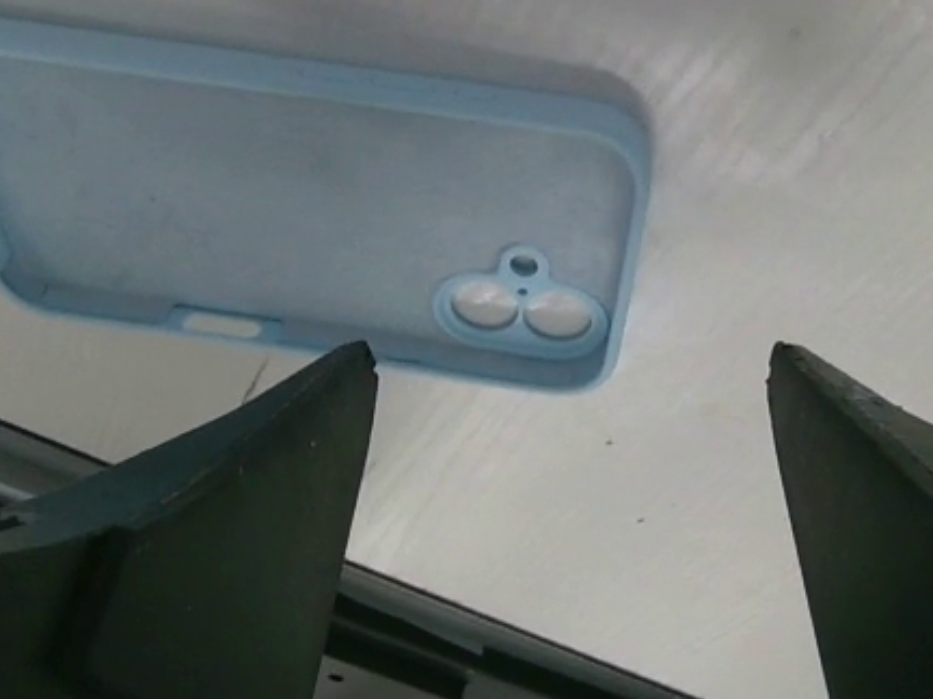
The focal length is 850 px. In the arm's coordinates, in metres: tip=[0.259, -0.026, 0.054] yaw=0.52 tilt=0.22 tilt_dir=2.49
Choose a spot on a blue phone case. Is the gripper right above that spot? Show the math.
Blue phone case: pixel (296, 195)
Spot straight below the gripper: (587, 225)
Offset right in the picture ≈ -0.064 m
Offset up in the picture ≈ 0.002 m
Picture right, in the arm's axes = (cos(yaw), sin(yaw)) = (cos(0.52), sin(0.52)) = (0.868, 0.497)
Picture up, in the arm's axes = (-sin(yaw), cos(yaw)) = (-0.497, 0.868)
Move = offset right · picture right + offset up · picture up = -0.064 · (0.868, 0.497) + 0.002 · (-0.497, 0.868) = (-0.057, -0.030) m
Goal = tip + move = (0.259, -0.026) + (-0.057, -0.030) = (0.202, -0.056) m
Length of the move = √((-0.057)² + (-0.030)²) = 0.064 m
Lined up (within 0.02 m)? 0.064 ≥ 0.02, so no
